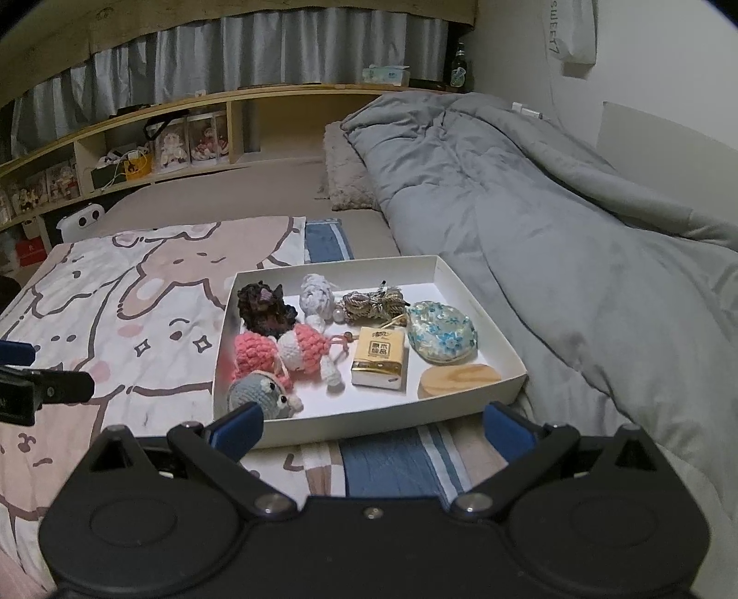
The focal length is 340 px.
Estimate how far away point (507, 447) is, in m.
0.106
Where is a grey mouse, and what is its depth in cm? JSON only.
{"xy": [262, 392], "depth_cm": 30.0}
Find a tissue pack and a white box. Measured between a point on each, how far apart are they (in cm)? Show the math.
Tissue pack: at (380, 363), depth ≈ 36.7 cm
White box: at (482, 328), depth ≈ 41.8 cm
Difference across the image ≈ 13.4 cm
Depth difference = 41.8 - 36.7 = 5.1 cm
Distance = sqrt(difference across the image^2 + depth difference^2) = sqrt(13.4^2 + 5.1^2) = 14.3 cm
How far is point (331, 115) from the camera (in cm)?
127.8
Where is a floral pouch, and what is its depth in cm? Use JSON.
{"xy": [440, 333], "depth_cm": 40.6}
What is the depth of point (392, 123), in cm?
80.7
